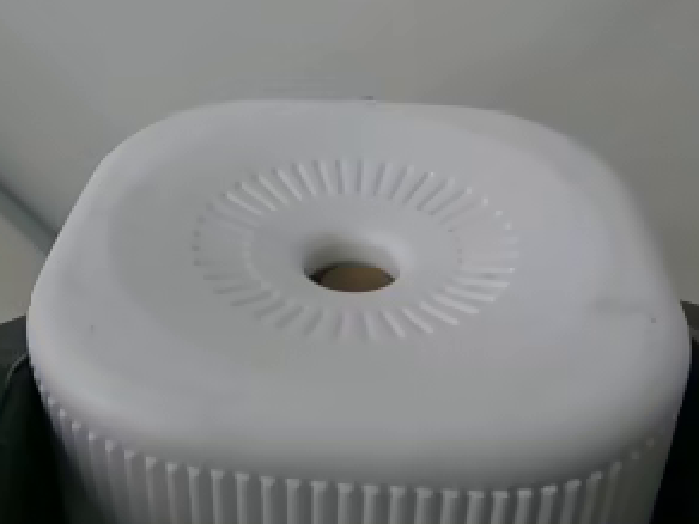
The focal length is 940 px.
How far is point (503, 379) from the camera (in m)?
0.070
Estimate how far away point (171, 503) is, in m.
0.070
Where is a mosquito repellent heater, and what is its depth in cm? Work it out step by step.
Location: (360, 348)
Endpoints: (58, 434), (671, 434)
Span in the image = 671 - 58 = 613 px
Actual span ≈ 4.7 cm
Distance from the camera = focal length × actual span / span in the image = 940 × 4.7 / 613 = 7.2 cm
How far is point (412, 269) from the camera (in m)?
0.086
